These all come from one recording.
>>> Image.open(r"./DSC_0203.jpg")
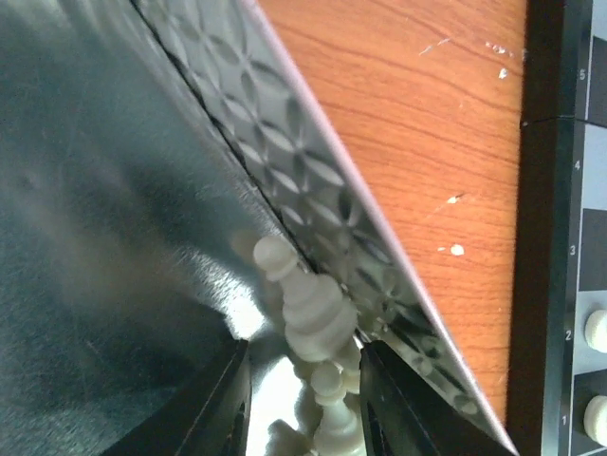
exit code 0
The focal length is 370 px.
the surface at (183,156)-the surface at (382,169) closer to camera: the surface at (183,156)
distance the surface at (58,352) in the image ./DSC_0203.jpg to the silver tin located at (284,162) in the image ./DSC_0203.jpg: 0.07 m
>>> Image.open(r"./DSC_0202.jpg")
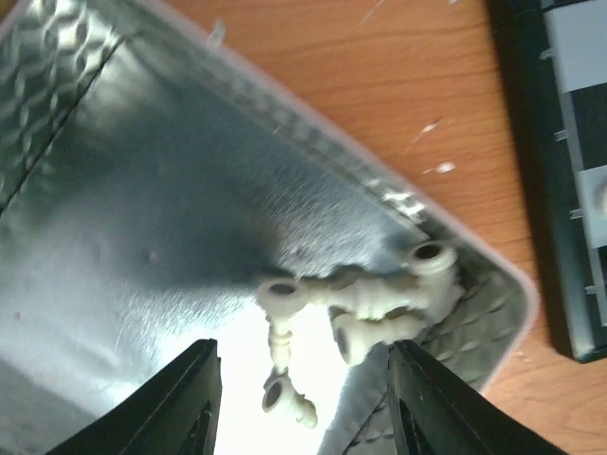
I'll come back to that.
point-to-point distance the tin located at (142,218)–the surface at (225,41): 0.08 m
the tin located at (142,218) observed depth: 0.15 m
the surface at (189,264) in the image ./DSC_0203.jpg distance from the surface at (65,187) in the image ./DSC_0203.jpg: 0.03 m
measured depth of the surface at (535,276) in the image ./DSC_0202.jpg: 0.16 m
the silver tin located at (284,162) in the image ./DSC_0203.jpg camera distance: 0.07 m
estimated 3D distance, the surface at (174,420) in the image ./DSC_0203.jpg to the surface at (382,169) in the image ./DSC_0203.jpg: 0.09 m
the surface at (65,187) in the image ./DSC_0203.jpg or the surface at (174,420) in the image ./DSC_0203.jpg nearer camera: the surface at (174,420) in the image ./DSC_0203.jpg
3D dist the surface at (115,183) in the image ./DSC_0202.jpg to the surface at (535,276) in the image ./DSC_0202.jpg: 0.18 m
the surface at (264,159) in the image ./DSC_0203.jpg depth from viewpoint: 0.08 m
